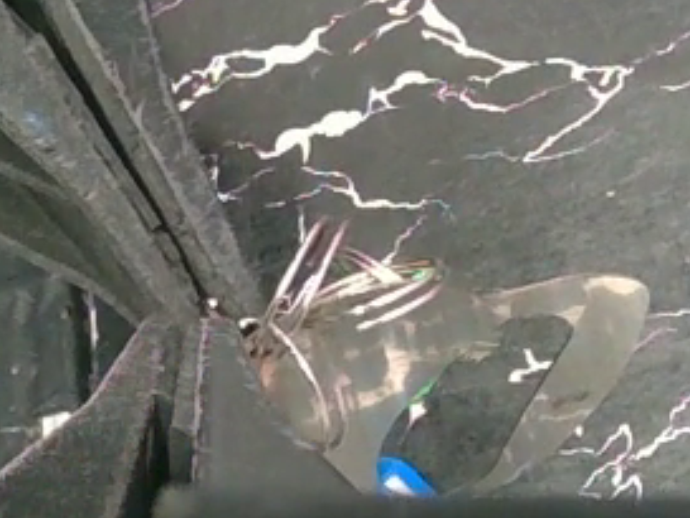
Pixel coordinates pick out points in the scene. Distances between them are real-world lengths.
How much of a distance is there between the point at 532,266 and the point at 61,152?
0.602 feet

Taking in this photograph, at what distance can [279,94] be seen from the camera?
0.360 m

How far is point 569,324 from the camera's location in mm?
303

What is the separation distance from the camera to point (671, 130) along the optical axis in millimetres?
318

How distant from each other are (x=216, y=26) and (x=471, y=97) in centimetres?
9.7

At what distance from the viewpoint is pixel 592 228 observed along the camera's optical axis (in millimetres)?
314

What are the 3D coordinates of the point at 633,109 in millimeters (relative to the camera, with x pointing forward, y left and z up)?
(324, -82, 43)

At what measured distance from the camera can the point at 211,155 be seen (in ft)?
1.176

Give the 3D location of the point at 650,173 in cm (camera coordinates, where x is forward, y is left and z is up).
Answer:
(31.5, -8.5, 2.4)

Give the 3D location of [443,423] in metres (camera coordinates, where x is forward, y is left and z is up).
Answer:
(0.304, -0.026, -0.044)

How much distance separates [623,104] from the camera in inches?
12.81

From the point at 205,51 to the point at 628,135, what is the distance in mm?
144

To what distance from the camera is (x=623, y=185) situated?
0.316 m

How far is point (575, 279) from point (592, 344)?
0.020m

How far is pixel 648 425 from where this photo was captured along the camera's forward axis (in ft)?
0.950

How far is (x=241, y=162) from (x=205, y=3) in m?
0.068

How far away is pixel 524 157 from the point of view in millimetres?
328
